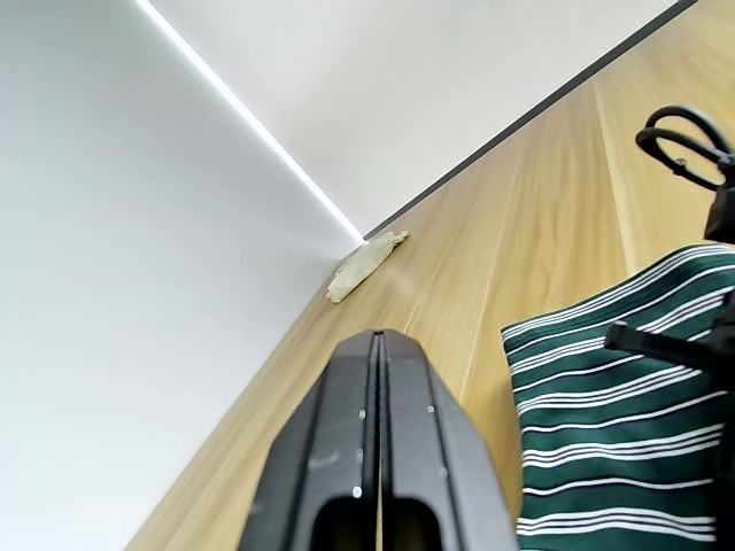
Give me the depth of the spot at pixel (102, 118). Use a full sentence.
The scene depth at the spot at pixel (102, 118) is 70.2 centimetres.

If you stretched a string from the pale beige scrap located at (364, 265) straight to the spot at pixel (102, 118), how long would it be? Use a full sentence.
The pale beige scrap located at (364, 265) and the spot at pixel (102, 118) sit about 60.8 centimetres from each other.

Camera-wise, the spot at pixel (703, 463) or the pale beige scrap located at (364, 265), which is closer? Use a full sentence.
Checking the spot at pixel (703, 463) against the pale beige scrap located at (364, 265), the one with less depth is the spot at pixel (703, 463).

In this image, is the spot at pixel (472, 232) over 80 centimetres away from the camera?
No.

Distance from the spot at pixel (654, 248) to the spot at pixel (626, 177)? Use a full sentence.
Measured in 3D, the distance from the spot at pixel (626, 177) to the spot at pixel (654, 248) is 13.1 centimetres.

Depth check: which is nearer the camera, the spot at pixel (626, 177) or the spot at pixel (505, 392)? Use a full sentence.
Between the spot at pixel (626, 177) and the spot at pixel (505, 392), the one closer to the camera is the spot at pixel (505, 392).

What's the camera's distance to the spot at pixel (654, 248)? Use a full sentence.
The scene depth at the spot at pixel (654, 248) is 25.6 centimetres.

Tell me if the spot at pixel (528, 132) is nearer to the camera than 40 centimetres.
No.

